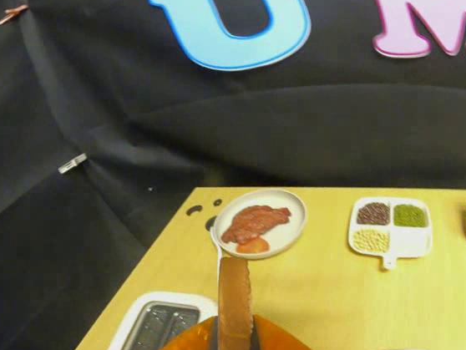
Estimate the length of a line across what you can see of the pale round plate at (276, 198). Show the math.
Actual span ≈ 21.1 cm
Edges: (213, 238), (305, 210)
Span in pixels = √((305 − 213)² + (238 − 210)²) = 96 px
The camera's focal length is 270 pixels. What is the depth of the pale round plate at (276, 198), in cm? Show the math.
Distance = focal length × actual span ÷ span in pixels = 270 × 21.1 ÷ 96 = 59.3 cm
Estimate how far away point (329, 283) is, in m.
0.426
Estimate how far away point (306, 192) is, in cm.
65.5
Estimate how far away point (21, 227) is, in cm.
60.4
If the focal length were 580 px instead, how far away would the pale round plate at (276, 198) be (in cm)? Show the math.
Distance = focal length × actual span ÷ span in pixels = 580 × 21.1 ÷ 96 = 127.5 cm
